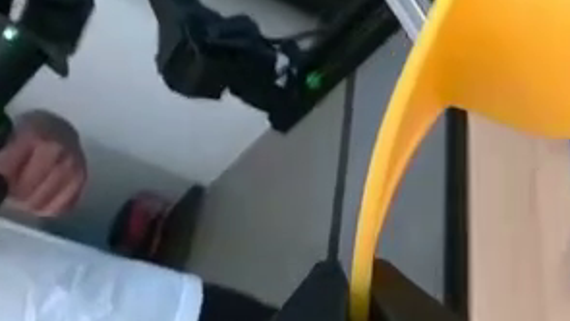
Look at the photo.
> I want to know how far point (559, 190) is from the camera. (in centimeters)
31.6 centimeters.
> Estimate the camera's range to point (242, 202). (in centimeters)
320.2 centimeters.
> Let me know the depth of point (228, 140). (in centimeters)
342.6 centimeters.
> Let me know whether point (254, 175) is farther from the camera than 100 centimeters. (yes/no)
Yes.
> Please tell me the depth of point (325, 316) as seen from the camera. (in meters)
0.080 meters.
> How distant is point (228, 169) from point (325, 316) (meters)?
3.537 meters.
